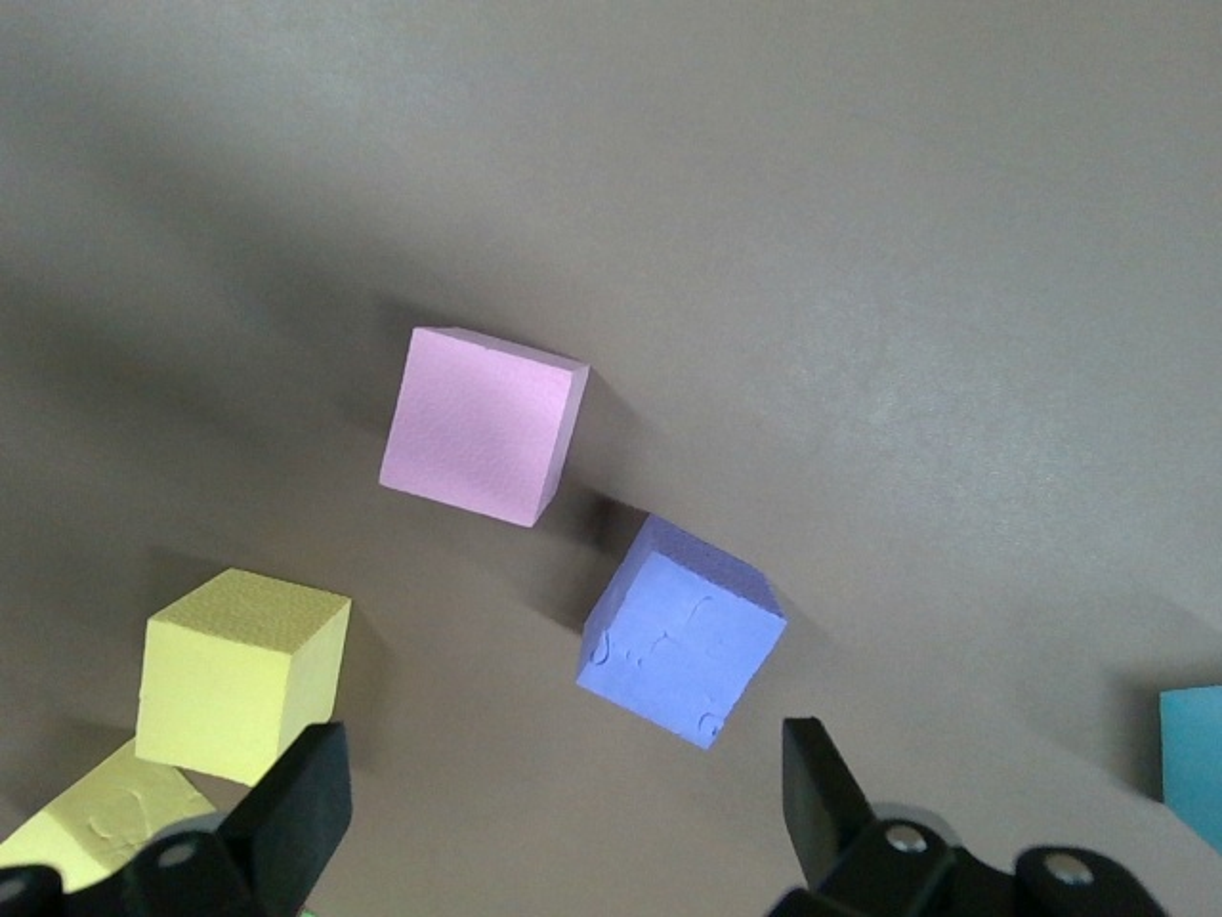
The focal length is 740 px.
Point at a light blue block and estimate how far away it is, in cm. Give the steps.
Location: (1190, 711)
Edge pixels: (1191, 690), (1191, 826)
Size in the image = 826 - 690 = 136 px
Real size ≈ 5.9 cm
Distance from the camera = focal length × real size / size in the image = 740 × 5.9 / 136 = 32.1 cm
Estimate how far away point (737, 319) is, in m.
0.315
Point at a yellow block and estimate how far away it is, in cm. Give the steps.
Location: (243, 654)
Edge pixels: (222, 776), (255, 576)
Size in the image = √((255 - 222)² + (776 - 576)²) = 203 px
Real size ≈ 8.5 cm
Distance from the camera = focal length × real size / size in the image = 740 × 8.5 / 203 = 31.0 cm
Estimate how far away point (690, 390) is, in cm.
32.2
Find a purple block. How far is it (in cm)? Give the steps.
Location: (485, 415)
Edge pixels: (458, 505), (503, 343)
Size in the image = √((503 - 458)² + (505 - 343)²) = 168 px
Real size ≈ 6.1 cm
Distance from the camera = focal length × real size / size in the image = 740 × 6.1 / 168 = 26.9 cm
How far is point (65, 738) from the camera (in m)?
0.371
